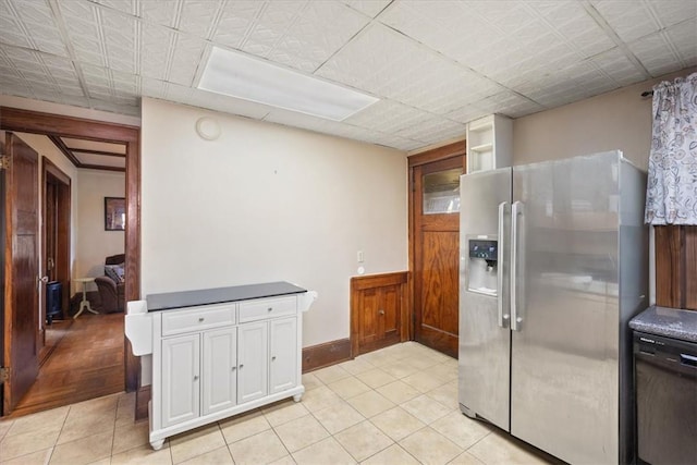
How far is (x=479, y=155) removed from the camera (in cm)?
307

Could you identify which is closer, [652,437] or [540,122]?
[652,437]

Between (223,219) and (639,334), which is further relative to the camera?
(223,219)

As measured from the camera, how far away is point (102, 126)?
8.60 feet

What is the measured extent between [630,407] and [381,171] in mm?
2916

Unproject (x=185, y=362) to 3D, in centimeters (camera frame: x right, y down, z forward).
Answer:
(-111, 88, 216)

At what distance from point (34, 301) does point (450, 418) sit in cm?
372

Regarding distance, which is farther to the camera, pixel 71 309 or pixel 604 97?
pixel 71 309

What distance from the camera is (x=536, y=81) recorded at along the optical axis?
2.18 meters

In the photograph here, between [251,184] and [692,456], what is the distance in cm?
330

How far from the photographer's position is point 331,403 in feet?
8.59

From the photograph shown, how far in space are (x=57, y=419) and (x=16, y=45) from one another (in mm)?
2496

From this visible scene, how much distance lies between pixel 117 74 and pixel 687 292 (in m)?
3.90

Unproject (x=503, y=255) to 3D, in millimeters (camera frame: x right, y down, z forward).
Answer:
(1042, 154, 2135)

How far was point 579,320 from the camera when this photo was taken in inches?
71.7

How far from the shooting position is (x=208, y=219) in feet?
8.79

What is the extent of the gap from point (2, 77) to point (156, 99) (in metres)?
0.86

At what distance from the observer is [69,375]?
3.00 m

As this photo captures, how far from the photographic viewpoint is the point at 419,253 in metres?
3.96

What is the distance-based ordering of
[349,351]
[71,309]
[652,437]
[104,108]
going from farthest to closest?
[71,309] → [349,351] → [104,108] → [652,437]

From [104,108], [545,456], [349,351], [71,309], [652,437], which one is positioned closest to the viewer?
[652,437]

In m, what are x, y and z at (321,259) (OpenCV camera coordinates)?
(-0.28, 0.29, 3.34)

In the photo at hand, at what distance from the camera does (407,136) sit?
133 inches
